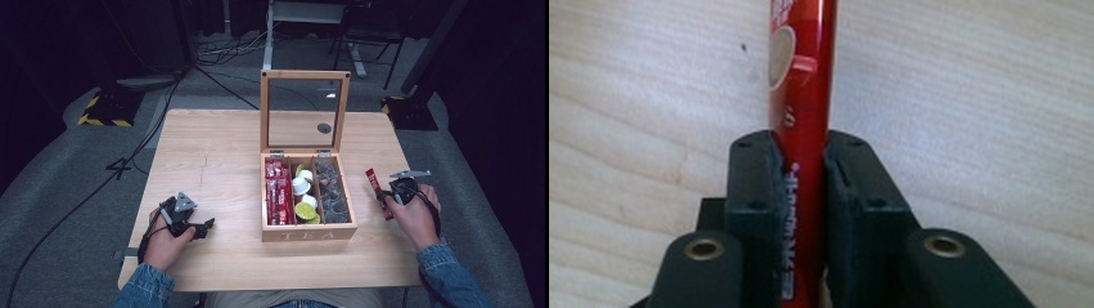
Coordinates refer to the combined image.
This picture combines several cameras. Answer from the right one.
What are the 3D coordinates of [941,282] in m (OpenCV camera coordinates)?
(0.015, 0.017, 0.066)

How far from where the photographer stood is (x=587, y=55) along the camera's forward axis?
134 mm

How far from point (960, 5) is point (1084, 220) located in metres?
0.072

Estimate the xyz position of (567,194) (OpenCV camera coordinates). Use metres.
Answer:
(-0.068, 0.011, 0.121)

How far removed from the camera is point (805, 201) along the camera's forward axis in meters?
0.092

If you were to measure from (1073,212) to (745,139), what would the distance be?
0.093 m

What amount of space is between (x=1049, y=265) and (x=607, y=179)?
4.67 inches

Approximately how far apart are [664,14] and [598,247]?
0.239ft

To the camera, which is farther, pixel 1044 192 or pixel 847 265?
pixel 1044 192

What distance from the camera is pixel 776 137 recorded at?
0.097m

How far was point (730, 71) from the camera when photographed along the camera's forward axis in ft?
0.456

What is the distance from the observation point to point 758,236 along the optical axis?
2.96 inches

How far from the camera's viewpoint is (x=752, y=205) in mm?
77

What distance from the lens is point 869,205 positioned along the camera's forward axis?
0.257 ft

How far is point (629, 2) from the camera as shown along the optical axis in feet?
0.467

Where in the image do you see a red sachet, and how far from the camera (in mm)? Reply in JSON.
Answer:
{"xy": [800, 47], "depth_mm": 91}

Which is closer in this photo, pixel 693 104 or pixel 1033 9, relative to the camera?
pixel 693 104
